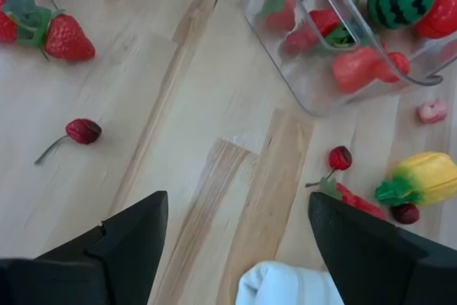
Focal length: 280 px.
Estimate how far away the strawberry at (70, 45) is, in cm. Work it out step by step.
Real span ~ 2.9 cm
Opposite edges: (67, 59), (76, 21)
Span in pixels = sqrt((76 - 67)**2 + (59 - 21)**2) = 39 px
Depth = focal length * real span / span in pixels = 280 * 2.9 / 39 = 20.8 cm
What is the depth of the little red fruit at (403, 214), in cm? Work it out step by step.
Real span ~ 2.2 cm
Opposite edges: (394, 217), (418, 210)
Span in pixels = sqrt((418 - 394)**2 + (217 - 210)**2) = 25 px
Depth = focal length * real span / span in pixels = 280 * 2.2 / 25 = 24.6 cm
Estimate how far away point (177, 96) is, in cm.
23.6
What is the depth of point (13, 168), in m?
0.20
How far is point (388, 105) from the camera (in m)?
0.29
